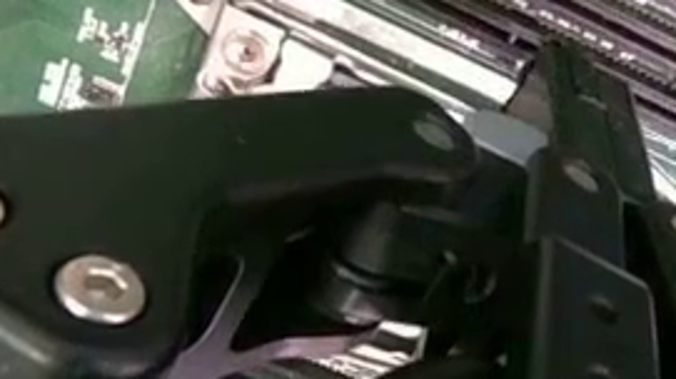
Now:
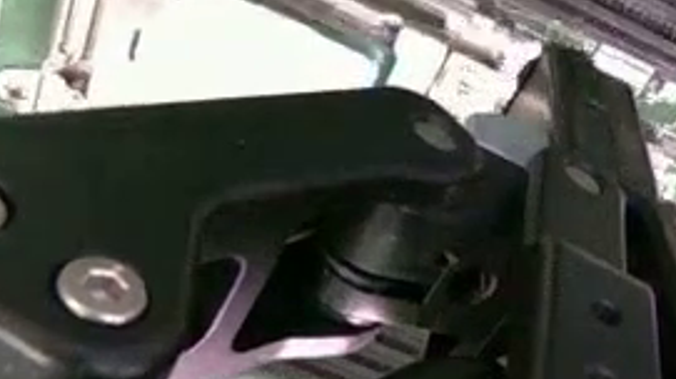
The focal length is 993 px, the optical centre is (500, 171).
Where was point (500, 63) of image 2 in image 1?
hidden
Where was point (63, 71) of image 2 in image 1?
hidden
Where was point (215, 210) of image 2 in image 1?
on the gripper
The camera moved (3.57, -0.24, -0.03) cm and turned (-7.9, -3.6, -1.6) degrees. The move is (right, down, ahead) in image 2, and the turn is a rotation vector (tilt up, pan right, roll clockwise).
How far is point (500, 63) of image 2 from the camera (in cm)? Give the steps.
Same point in image 1: hidden, so can't triangulate
Depth by eye ≈ 18.8 cm
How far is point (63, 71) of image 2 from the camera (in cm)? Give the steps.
Same point in image 1: hidden, so can't triangulate
Depth by eye ≈ 19.7 cm
